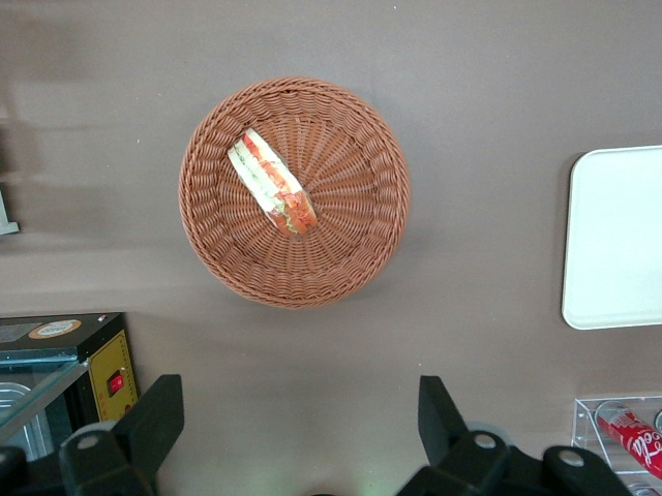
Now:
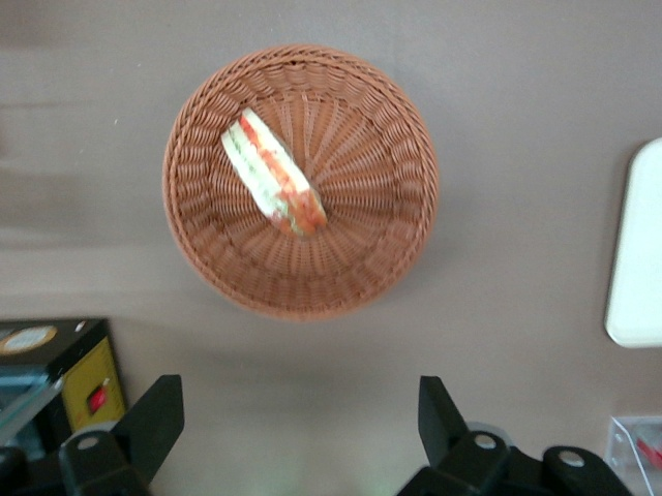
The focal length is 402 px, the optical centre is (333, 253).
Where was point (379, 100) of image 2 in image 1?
[358, 121]
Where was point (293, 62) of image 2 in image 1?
[287, 91]
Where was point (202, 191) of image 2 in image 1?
[211, 198]
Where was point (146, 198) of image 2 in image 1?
[162, 206]
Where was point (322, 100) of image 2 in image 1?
[312, 122]
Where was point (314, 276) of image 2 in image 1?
[307, 271]
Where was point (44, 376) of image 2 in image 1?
[74, 356]
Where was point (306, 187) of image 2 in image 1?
[299, 189]
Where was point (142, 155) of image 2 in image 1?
[159, 169]
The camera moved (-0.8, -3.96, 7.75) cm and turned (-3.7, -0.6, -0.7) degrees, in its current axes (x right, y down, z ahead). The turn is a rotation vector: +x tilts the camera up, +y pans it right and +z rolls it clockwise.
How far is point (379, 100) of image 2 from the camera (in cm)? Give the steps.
In image 1: (358, 121)
Lens distortion: small
Without the rotation = (358, 121) rotated by (3.7, 0.6, 0.7) degrees = (365, 92)
Shift in x = 365 - 379 = -14 px
Pixels from centre = 365 - 333 = 32 px
Depth = (focal length * move right - pixels from centre * move ahead) / shift = (402 * (-0.8) - 32 * 7.75) / (-14) = (-321.6 - 248) / (-14) = -569.6 / (-14) = 40.7 cm
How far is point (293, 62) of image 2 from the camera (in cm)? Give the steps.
In image 1: (287, 91)
Lens distortion: small
Without the rotation = (287, 91) rotated by (3.7, 0.6, 0.7) degrees = (292, 60)
Shift in y = 60 - 62 = -2 px, too small to triangulate
Depth ≈ 39.6 cm
